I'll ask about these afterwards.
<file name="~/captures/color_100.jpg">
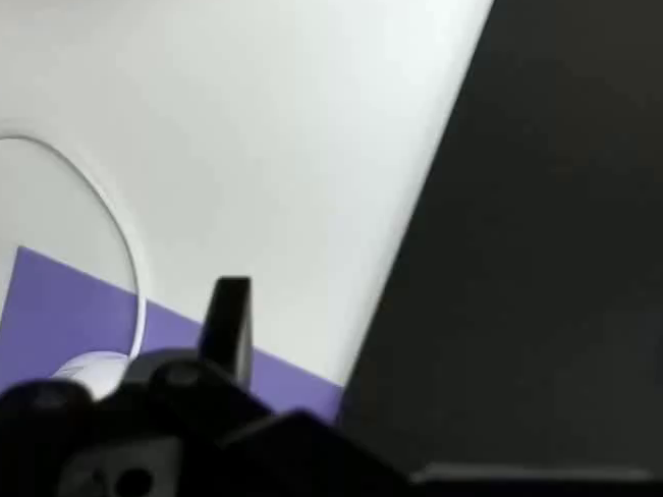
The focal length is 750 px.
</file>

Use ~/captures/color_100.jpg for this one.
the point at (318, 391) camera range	581 mm
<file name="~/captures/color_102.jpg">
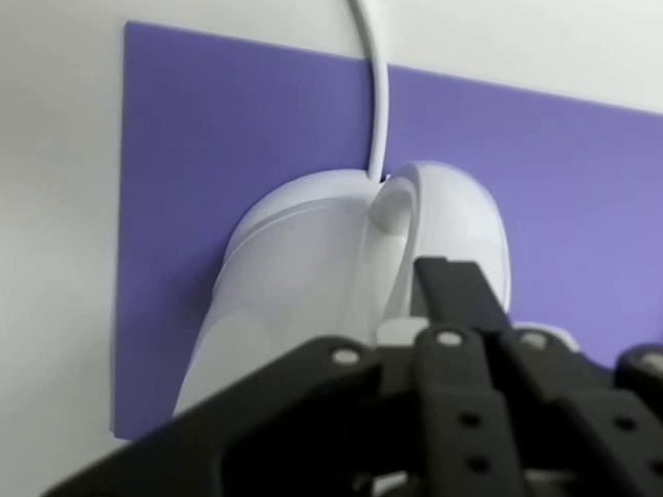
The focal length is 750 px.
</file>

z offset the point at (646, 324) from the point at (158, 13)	59 mm
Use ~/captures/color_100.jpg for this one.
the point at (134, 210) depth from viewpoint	577 mm
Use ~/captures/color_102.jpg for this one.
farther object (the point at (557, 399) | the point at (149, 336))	The point at (149, 336)
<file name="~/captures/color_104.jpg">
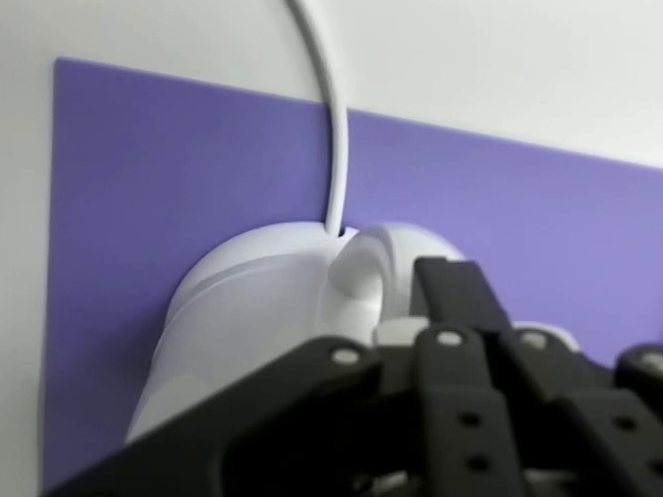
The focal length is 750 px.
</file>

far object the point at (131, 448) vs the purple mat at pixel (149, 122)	The purple mat at pixel (149, 122)
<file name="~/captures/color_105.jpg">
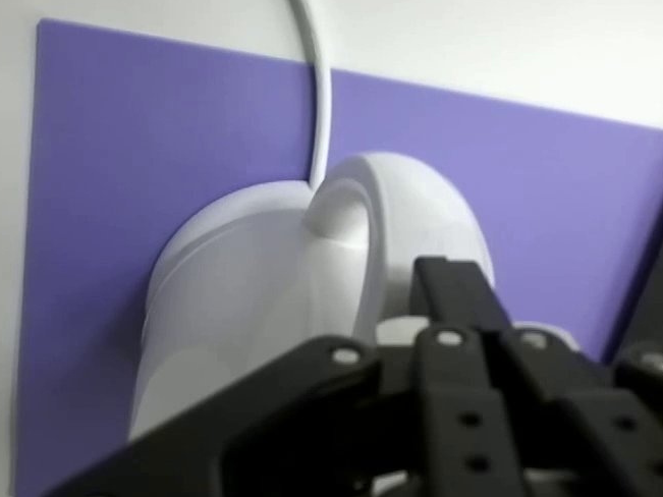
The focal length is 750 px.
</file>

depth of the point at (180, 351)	261 mm
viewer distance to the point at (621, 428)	98 mm
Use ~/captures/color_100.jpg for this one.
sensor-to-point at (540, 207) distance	510 mm
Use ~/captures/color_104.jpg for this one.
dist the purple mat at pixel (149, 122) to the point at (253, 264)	73 mm
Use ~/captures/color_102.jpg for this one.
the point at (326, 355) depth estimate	119 mm
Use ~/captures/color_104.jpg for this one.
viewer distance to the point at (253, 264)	304 mm
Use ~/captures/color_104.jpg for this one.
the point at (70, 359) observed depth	364 mm
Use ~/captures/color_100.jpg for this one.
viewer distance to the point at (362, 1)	504 mm
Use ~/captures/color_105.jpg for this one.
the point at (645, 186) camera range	356 mm
